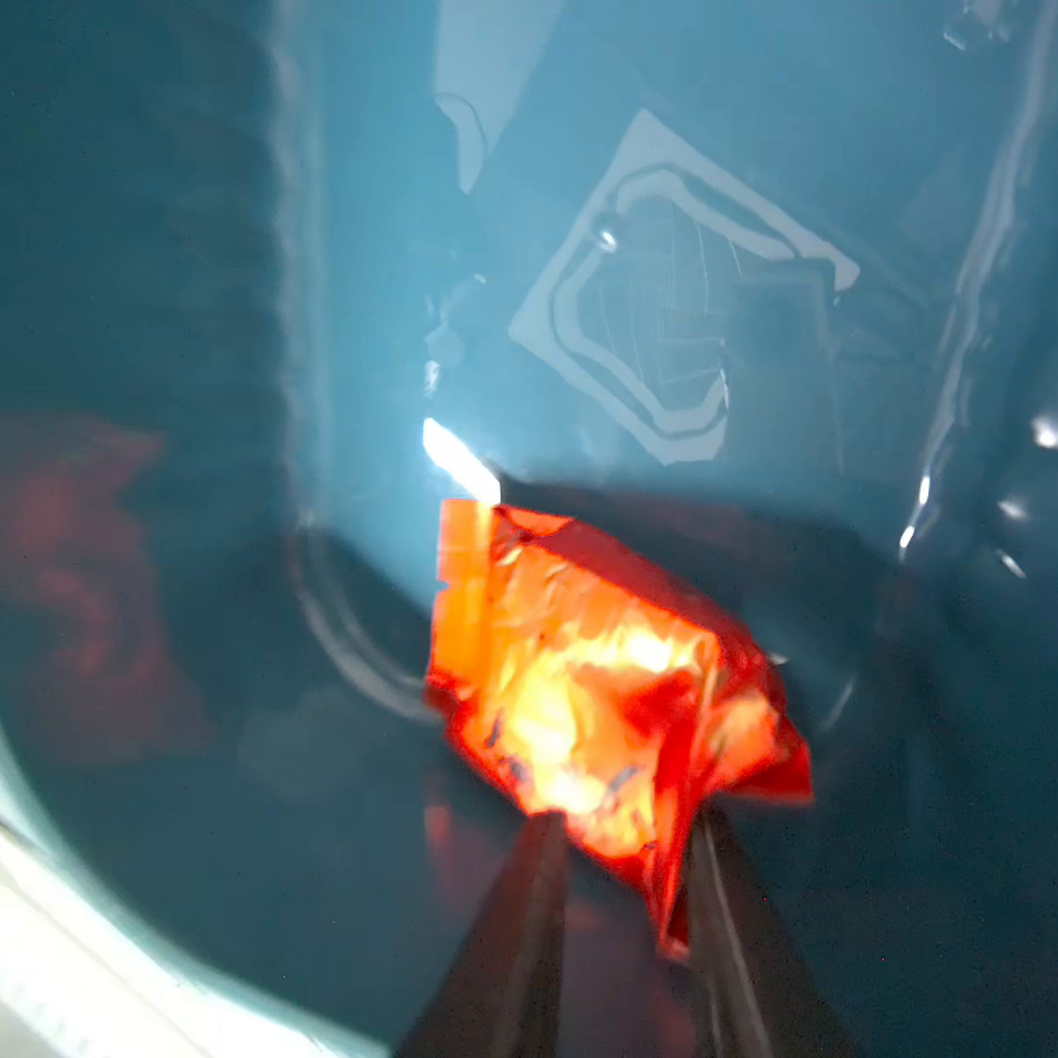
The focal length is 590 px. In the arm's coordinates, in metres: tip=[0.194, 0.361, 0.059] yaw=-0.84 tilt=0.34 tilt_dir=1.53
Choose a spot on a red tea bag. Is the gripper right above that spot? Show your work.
Red tea bag: pixel (604, 692)
Where the gripper would land: (596, 860)
Gap right in the image: about -0.001 m
Gap up in the image: about 0.024 m
Image right, in the arm's axes = (cos(yaw), sin(yaw)) = (cos(-0.84), sin(-0.84)) = (0.667, -0.745)
Image up, in the arm's axes = (-sin(yaw), cos(yaw)) = (0.745, 0.667)
Move = gap right * image right + gap up * image up = -0.001 * (0.667, -0.745) + 0.024 * (0.745, 0.667) = (0.017, 0.017) m
Goal = tip + move = (0.194, 0.361) + (0.017, 0.017) = (0.211, 0.378) m
Length of the move = sqrt(0.017^2 + 0.017^2) = 0.024 m
Lined up (within 0.02 m)? 0.024 >= 0.02, so no
